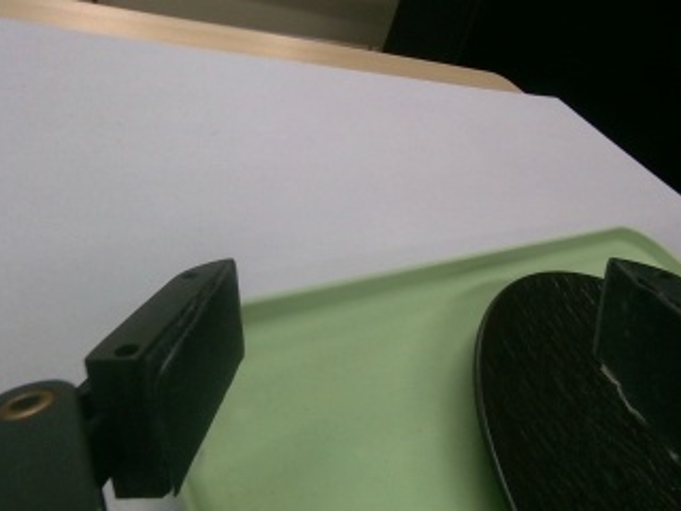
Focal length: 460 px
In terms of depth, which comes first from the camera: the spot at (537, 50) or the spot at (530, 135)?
the spot at (530, 135)
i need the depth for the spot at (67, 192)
20.6 cm
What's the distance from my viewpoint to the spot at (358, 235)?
25.2 cm
